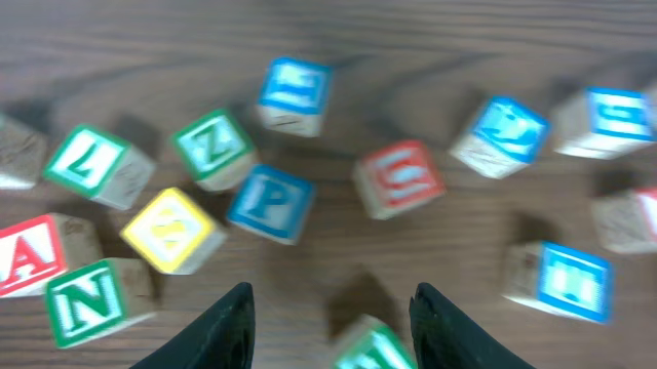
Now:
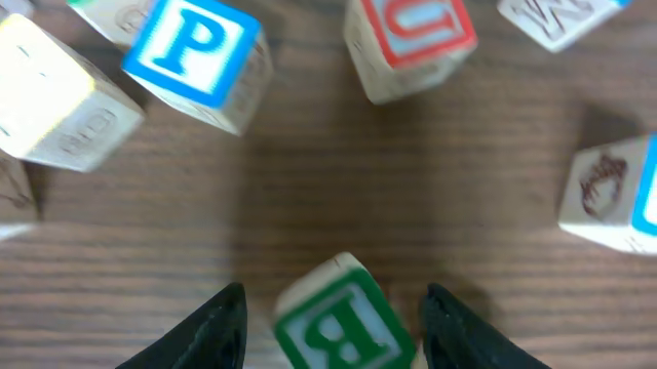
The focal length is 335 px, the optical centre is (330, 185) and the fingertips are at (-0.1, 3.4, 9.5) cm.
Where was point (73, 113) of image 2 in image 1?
[198, 244]
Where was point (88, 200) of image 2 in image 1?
[190, 294]
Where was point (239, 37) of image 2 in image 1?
[299, 195]
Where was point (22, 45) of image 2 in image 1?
[169, 208]
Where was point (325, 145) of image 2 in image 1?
[348, 249]
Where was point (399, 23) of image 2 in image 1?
[393, 180]
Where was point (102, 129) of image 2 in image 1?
[203, 248]
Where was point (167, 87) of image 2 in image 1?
[255, 227]
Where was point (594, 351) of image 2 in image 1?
out of view
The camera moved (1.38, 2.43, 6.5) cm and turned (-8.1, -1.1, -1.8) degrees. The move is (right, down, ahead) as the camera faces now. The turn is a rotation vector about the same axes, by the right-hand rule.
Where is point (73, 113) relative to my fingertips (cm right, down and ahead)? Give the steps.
Match in image 1: (198, 244)
Lens distortion: small
With the camera's turn undone = (198, 244) rotated by (8.1, 1.1, 1.8) degrees = (206, 192)
Parallax in x = 206 - 73 = 133 px
Pixels from centre = 206 - 330 = -124 px
Depth = (focal length * move right - pixels from centre * move ahead) / parallax = (335 * 1.38 - (-124) * 6.5) / 133 = (462.3 - (-806)) / 133 = 1268.3 / 133 = 9.5 cm
Right of the camera ~ -7.5 cm
Down from the camera ~ -2.1 cm
Offset = (right, down, depth) - fingertips = (-7.5, -2.1, 9.5) - (-0.1, 3.4, 9.5) = (-7.4, -5.5, 0.0) cm
Would the fingertips close on that exact spot? no
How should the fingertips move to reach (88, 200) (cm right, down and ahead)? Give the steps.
Match in image 1: (190, 294)
Lens distortion: small
With the camera's turn undone = (190, 294) rotated by (8.1, 1.1, 1.8) degrees = (200, 239)
Parallax in x = 200 - 88 = 112 px
Pixels from centre = 200 - 330 = -130 px
Depth = (focal length * move right - pixels from centre * move ahead) / parallax = (335 * 1.38 - (-130) * 6.5) / 112 = (462.3 - (-845)) / 112 = 1307.3 / 112 = 11.7 cm
Right of the camera = (x - centre x) * depth / focal length = (88 - 330) * 11.7 / 335 = -8.5 cm
Down from the camera = (y - centre y) * depth / focal length = (200 - 185) * 11.7 / 335 = 0.5 cm
Offset = (right, down, depth) - fingertips = (-8.5, 0.5, 11.7) - (-0.1, 3.4, 9.5) = (-8.4, -2.9, 2.2) cm
Would the fingertips close on that exact spot? no
